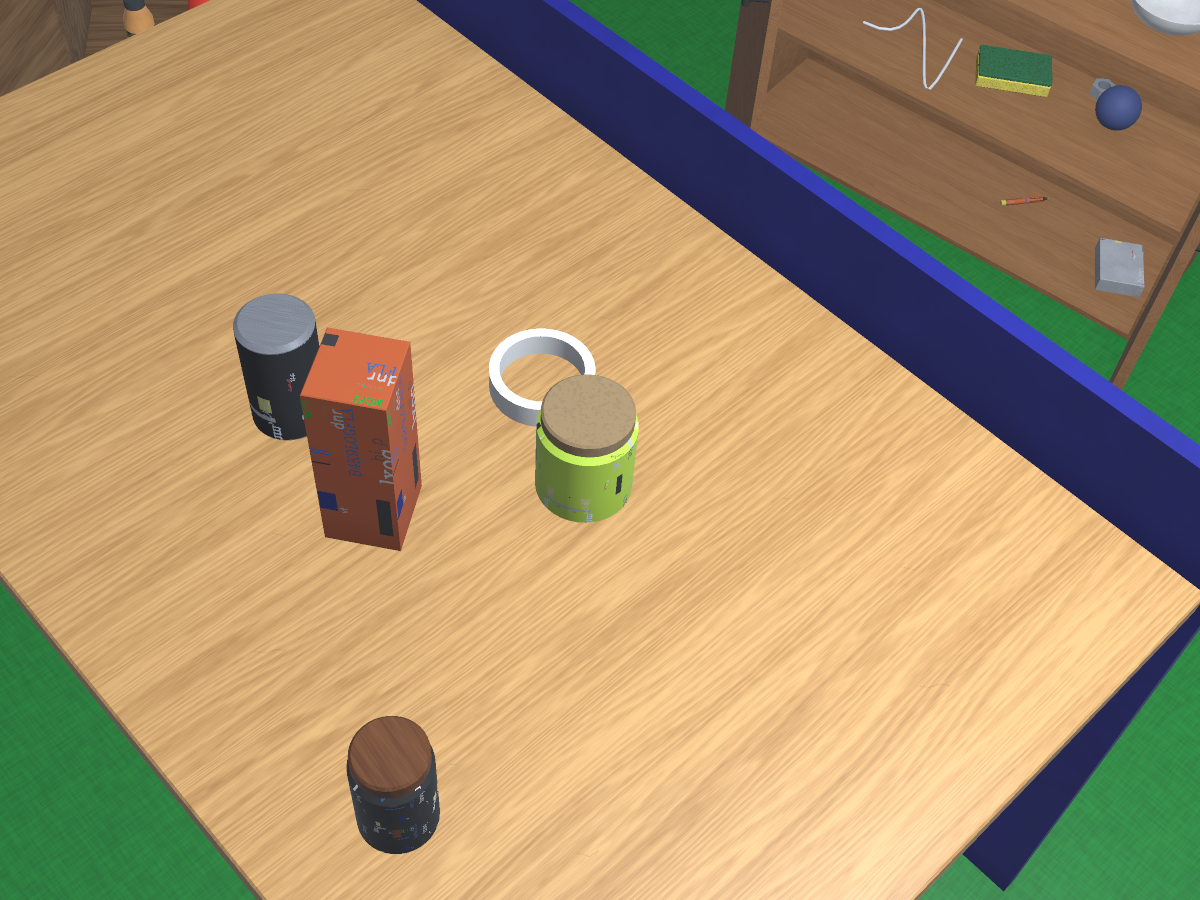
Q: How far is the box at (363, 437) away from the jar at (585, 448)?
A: About 6.9 in.
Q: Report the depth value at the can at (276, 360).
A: About 46.7 in.
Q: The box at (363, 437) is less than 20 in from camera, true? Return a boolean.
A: false
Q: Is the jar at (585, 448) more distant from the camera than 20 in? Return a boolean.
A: true
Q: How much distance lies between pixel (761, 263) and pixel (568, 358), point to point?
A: Around 9.0 in.
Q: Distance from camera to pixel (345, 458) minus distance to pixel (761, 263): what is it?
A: Approximately -12.3 in.
